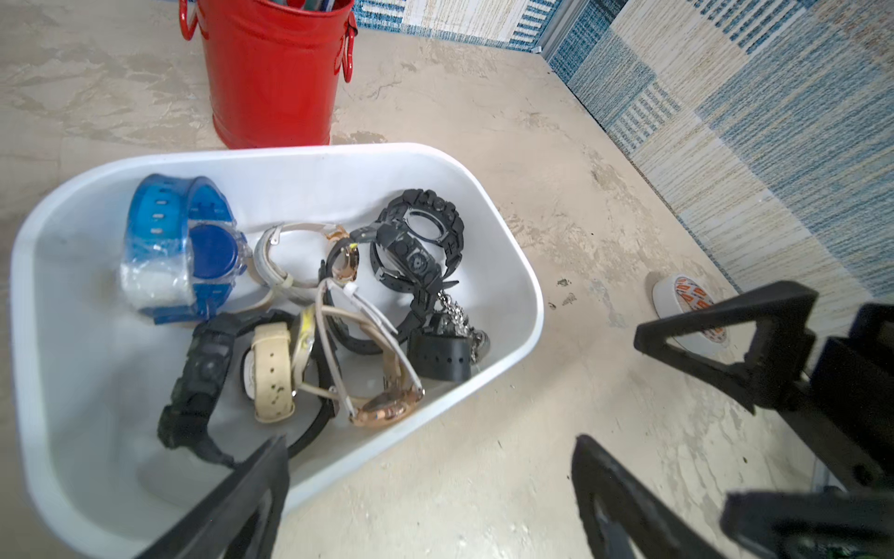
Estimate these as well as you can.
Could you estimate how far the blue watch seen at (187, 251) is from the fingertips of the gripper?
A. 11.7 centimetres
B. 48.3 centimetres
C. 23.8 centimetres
A. 11.7 centimetres
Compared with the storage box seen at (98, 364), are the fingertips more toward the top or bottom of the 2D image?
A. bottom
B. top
A. bottom
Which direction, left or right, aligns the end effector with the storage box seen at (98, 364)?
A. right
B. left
B. left
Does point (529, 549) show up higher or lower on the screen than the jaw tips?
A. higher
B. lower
B. lower
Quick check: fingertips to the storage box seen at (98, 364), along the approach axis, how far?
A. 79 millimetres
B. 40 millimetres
B. 40 millimetres
